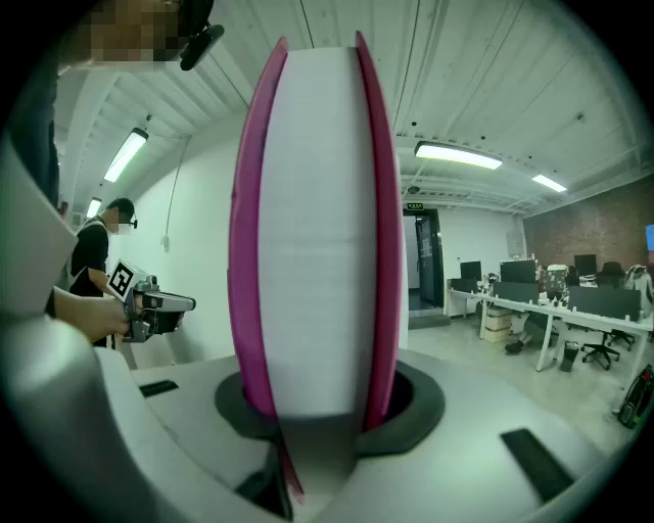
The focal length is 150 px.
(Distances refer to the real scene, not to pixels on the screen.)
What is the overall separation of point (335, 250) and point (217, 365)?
8.7 cm

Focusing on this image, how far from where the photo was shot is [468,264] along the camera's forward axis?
2357 mm

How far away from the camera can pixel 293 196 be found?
2.15 inches

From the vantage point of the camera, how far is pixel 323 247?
0.185 ft

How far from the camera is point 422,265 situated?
355.6 centimetres

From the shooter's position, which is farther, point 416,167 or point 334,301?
point 416,167

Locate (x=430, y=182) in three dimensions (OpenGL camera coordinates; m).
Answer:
(1.778, 1.440, -2.241)

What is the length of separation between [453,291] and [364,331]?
3633 millimetres

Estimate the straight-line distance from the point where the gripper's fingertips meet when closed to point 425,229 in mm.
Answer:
4168

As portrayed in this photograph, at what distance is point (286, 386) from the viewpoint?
57 millimetres

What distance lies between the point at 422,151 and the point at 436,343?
287.7 cm

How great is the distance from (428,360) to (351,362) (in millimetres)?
48

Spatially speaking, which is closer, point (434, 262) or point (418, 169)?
point (418, 169)

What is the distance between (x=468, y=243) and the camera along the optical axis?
2.939 m

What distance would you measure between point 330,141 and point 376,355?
0.091 m

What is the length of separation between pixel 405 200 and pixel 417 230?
1.185 metres

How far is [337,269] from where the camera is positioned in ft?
0.187

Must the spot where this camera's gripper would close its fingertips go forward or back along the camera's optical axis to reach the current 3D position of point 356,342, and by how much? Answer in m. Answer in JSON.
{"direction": "back", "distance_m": 0.049}

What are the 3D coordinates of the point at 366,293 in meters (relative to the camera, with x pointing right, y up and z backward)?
(0.014, -0.011, -0.057)

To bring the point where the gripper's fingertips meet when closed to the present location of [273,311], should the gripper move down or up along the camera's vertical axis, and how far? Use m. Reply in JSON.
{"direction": "up", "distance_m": 0.035}

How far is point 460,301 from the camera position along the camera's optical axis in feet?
9.341

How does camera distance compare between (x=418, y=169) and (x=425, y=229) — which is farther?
(x=425, y=229)

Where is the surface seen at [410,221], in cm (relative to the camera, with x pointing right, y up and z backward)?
(210.4, 112.2, -367.6)

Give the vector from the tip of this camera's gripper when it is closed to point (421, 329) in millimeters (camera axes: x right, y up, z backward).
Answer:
(1924, -1307, -2696)

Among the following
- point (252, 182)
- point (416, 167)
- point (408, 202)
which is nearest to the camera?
point (252, 182)

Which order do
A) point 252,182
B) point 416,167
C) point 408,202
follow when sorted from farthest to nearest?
point 408,202 → point 416,167 → point 252,182

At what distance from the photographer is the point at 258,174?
52mm
